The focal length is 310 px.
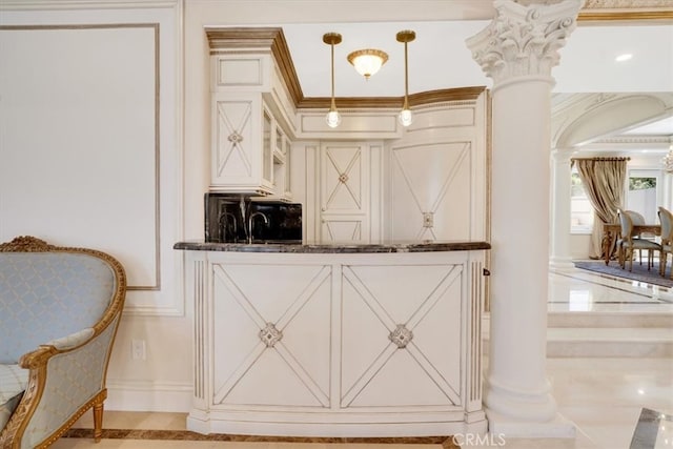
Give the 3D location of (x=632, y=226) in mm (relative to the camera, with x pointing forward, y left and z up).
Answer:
(5676, -5365, -38)

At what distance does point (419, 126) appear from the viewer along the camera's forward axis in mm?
3508

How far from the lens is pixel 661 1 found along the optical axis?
6.59 feet

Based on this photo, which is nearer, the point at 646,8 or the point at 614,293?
the point at 646,8

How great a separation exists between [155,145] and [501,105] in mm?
2117

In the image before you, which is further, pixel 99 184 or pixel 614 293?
pixel 614 293

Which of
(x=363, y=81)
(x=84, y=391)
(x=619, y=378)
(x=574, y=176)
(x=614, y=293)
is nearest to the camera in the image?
(x=84, y=391)

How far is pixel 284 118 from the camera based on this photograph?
9.31ft

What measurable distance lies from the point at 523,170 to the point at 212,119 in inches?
76.7

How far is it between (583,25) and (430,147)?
155 centimetres

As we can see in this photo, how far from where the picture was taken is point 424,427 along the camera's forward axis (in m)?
1.72

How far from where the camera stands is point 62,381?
143 centimetres

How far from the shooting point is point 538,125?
171cm

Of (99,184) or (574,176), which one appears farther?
(574,176)

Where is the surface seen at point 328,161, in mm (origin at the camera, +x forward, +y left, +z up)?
(3797, 96, 765)

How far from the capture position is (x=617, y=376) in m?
2.39

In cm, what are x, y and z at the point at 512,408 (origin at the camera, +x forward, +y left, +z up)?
(174, -98, -102)

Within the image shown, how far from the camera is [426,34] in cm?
226

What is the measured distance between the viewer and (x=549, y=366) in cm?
257

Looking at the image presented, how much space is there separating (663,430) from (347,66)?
3.28m

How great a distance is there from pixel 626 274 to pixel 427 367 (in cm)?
582

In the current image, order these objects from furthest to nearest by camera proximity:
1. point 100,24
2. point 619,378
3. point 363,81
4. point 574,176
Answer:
point 574,176
point 363,81
point 619,378
point 100,24

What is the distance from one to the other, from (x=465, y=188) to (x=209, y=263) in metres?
2.64
